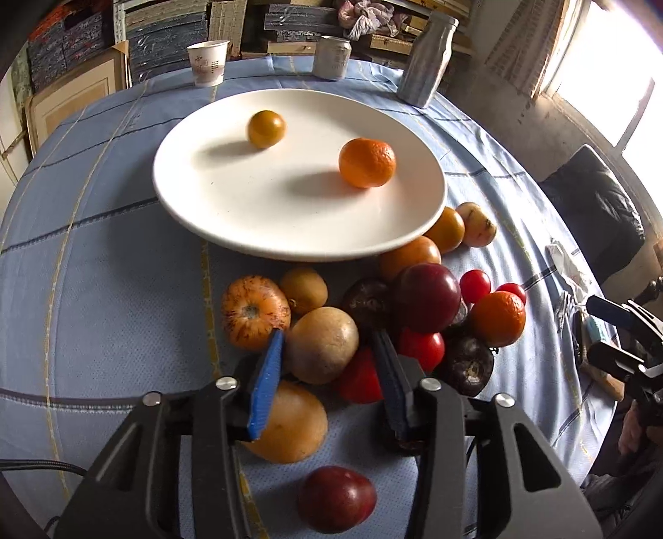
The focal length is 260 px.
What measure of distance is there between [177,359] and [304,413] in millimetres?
83

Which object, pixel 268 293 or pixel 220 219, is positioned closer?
pixel 268 293

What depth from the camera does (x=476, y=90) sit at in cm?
109.3

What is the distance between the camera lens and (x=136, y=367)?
0.117m

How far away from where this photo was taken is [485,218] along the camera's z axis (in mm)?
183

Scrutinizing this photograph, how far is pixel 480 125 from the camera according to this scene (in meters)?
1.202

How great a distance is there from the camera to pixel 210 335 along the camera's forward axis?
0.139 metres

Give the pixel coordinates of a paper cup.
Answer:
[208, 62]

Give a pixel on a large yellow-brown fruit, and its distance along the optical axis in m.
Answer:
(290, 423), 0.098 m

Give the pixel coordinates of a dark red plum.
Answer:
[337, 498]

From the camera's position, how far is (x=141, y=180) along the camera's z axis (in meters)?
0.188

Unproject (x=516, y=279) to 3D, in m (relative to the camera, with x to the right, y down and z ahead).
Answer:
(0.194, 0.006, 0.210)

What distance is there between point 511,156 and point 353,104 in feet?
1.032

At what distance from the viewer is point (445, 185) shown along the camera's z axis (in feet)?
0.625

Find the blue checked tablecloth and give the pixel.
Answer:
[104,290]

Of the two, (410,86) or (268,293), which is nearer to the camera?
(268,293)

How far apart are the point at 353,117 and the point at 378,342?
266 mm

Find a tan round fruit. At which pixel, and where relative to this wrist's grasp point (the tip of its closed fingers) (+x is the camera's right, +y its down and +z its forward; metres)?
(321, 345), offset (-0.003, -0.002, -0.019)

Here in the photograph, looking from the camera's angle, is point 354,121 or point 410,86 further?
point 410,86

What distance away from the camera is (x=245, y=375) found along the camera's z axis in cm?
8.5

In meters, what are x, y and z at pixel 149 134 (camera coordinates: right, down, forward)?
(-0.226, -0.176, 0.228)

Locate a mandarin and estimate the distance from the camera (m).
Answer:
(367, 163), 0.178 m

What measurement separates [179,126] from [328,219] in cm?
17.1
